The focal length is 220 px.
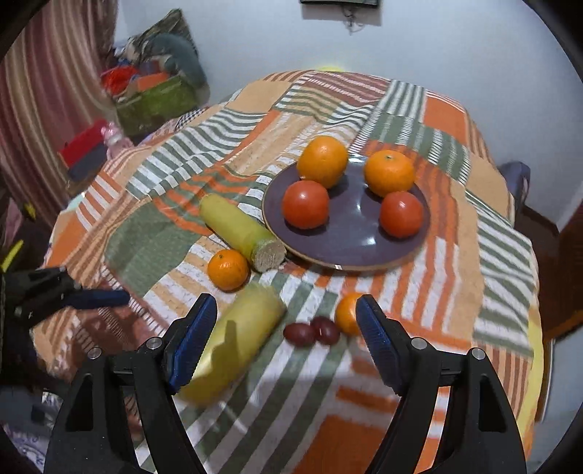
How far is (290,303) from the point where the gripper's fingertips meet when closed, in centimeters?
5.8

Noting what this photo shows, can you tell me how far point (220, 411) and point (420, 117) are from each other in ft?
1.872

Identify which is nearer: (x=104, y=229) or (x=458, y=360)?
(x=458, y=360)

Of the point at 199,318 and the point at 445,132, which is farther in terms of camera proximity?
the point at 445,132

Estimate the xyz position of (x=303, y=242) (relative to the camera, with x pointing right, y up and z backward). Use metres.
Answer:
(0.018, -0.001, -0.221)

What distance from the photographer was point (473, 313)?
156mm

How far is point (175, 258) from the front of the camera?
22.5cm

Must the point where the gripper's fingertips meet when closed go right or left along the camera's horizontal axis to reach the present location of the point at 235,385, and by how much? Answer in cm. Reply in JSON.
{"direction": "left", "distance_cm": 3.8}

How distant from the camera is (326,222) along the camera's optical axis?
0.795 ft

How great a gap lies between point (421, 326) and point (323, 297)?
0.313 ft

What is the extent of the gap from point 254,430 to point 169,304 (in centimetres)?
13.4

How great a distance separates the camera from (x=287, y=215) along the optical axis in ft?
0.726

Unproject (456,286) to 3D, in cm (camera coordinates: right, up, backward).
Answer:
(16.6, -4.3, -16.9)

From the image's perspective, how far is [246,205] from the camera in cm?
26.2

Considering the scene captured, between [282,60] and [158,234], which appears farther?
[282,60]

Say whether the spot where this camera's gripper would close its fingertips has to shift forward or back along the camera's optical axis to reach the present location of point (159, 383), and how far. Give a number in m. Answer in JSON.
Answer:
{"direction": "back", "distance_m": 0.076}

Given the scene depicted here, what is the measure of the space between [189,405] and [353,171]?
0.316m

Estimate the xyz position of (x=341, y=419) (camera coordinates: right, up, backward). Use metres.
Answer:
(0.040, -0.124, -0.117)

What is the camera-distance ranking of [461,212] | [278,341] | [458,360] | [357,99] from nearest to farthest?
[458,360]
[278,341]
[461,212]
[357,99]

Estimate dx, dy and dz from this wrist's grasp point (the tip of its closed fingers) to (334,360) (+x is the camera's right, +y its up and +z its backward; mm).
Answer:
(35, -51, -18)

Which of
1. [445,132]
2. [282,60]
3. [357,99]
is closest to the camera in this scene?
[445,132]

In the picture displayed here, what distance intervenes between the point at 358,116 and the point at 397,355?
0.419m

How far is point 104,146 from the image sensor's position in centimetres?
65.4

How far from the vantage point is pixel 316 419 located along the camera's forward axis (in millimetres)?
120

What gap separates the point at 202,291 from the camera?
19.5 centimetres

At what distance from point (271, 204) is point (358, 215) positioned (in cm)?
10.0

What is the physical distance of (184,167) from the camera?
31.4 cm
